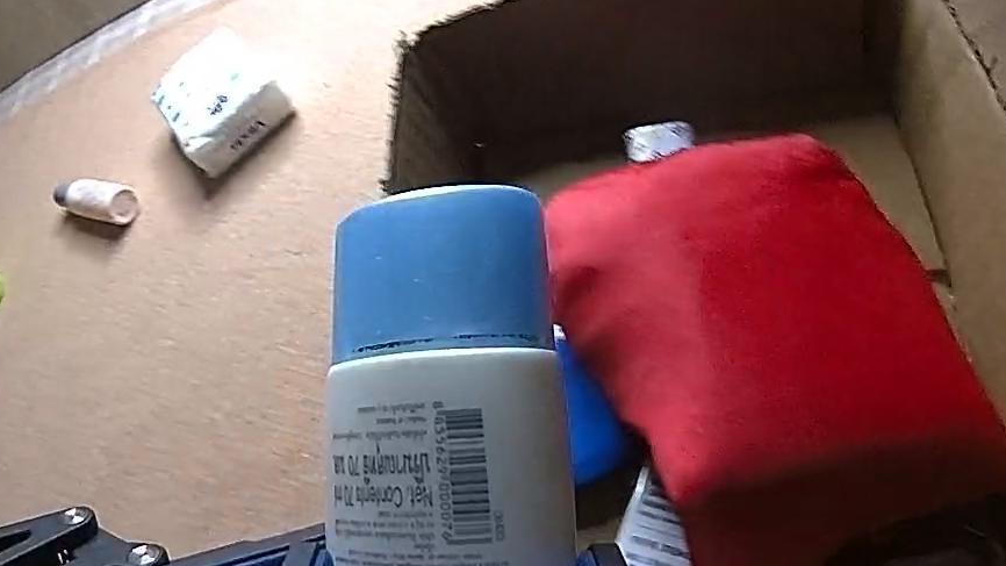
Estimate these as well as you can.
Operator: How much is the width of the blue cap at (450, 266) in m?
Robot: About 0.037 metres across.
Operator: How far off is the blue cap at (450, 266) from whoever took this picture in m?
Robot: It's 0.116 metres away.
